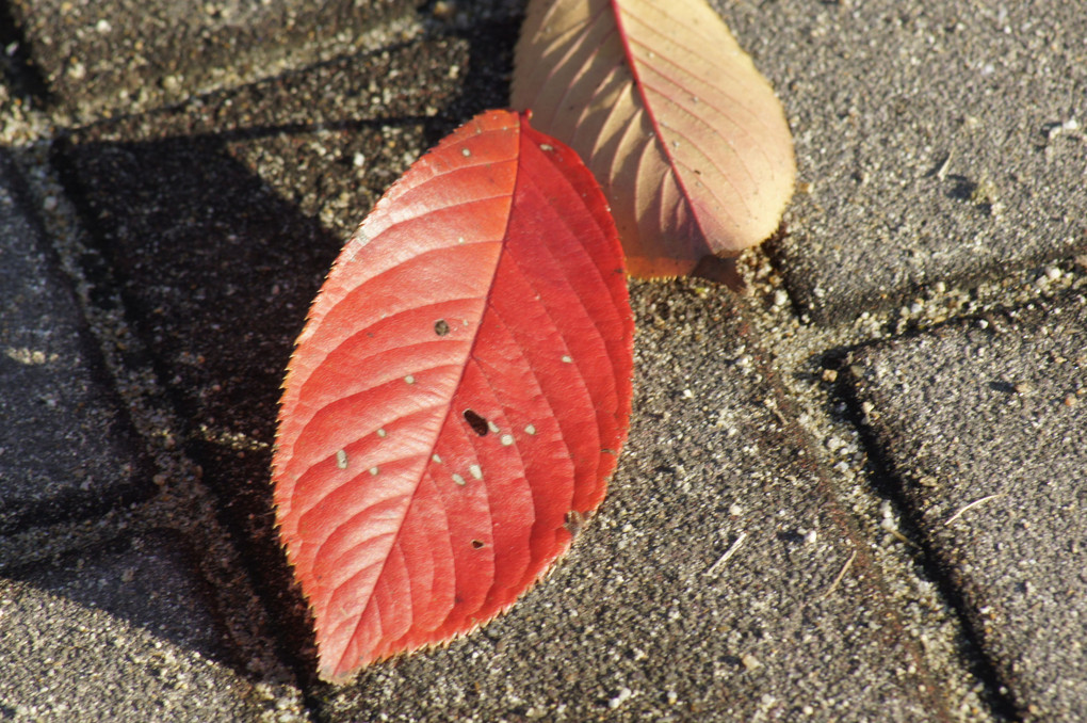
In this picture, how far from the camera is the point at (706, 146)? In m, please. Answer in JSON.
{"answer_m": 0.231}

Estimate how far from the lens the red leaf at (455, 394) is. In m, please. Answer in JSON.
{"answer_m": 0.206}

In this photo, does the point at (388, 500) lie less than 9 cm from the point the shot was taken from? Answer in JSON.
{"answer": false}

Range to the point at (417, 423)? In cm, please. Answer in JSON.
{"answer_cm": 20.5}

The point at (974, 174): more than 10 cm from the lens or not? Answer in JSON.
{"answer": true}

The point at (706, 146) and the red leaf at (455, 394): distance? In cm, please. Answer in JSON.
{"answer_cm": 6.0}

